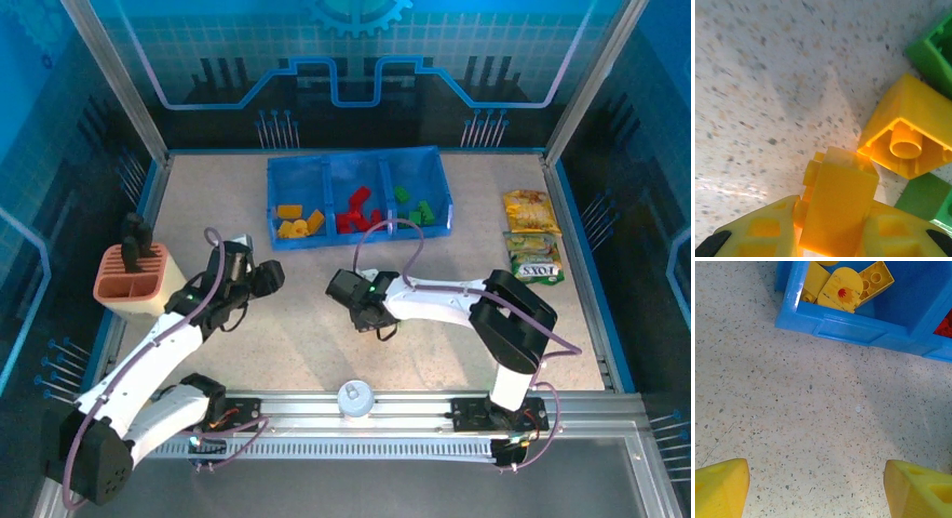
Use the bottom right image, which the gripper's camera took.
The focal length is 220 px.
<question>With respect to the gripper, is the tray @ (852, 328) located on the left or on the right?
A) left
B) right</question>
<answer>B)</answer>
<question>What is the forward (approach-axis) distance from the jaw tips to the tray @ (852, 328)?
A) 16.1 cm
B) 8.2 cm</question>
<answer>A)</answer>
